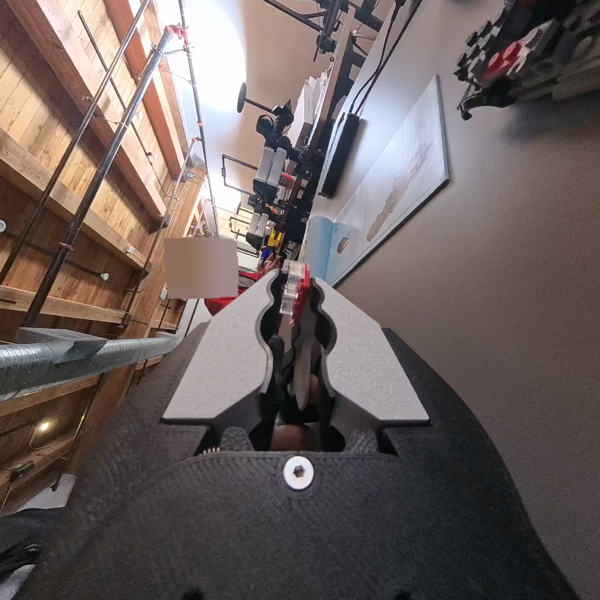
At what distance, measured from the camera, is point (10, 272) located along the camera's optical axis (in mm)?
2738

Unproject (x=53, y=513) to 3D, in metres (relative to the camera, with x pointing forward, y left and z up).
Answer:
(0.268, 0.262, -0.227)

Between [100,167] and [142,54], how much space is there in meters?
1.80

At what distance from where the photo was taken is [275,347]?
293 mm

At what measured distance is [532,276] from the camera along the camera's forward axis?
93 mm

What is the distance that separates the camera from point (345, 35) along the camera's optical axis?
3.950 feet

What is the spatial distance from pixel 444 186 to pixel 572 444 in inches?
5.63

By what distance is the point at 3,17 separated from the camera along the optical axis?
2.09 metres

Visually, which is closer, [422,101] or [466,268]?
[466,268]

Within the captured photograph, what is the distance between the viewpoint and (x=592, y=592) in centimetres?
6.0

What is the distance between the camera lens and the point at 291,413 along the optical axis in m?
0.18

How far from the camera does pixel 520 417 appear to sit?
0.277 ft

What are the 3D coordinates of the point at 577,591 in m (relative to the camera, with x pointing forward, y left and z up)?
(0.062, -0.069, -0.072)

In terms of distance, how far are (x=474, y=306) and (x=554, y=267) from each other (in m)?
0.03

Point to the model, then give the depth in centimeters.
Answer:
[526, 55], 8.7 centimeters

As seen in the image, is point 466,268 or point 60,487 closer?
point 466,268

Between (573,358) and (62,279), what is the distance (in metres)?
4.90

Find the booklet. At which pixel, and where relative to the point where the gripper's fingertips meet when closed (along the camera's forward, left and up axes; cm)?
(399, 182), offset (6.1, -8.6, 8.6)

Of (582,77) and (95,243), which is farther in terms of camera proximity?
(95,243)
